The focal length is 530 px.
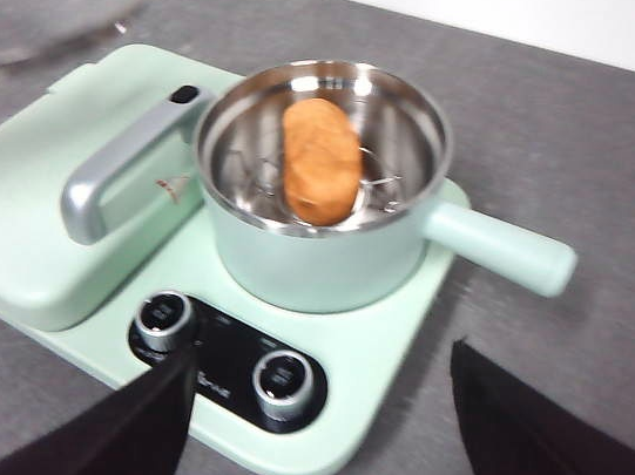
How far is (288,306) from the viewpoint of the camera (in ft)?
1.12

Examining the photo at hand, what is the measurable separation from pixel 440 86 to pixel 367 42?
118 mm

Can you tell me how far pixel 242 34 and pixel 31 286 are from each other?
17.92 inches

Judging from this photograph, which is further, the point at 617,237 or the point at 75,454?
the point at 617,237

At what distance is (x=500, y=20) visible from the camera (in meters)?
0.65

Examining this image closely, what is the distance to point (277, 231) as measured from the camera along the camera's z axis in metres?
0.28

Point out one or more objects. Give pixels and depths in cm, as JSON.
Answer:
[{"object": "orange-brown potato", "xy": [321, 160], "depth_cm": 31.6}]

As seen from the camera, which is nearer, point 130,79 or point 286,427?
point 286,427

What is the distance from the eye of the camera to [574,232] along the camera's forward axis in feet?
1.49

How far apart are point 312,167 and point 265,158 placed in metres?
0.07

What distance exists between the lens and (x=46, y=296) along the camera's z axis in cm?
31.6

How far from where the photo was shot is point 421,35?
25.92 inches

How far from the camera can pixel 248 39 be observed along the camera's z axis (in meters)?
0.66

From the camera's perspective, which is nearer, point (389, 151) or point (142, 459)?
point (142, 459)

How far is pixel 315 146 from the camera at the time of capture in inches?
12.65

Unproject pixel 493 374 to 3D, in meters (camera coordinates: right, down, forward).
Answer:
(0.034, 0.027, 0.102)

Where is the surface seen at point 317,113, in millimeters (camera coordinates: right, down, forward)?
(0, -80, 340)

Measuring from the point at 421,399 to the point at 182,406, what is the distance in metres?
0.28
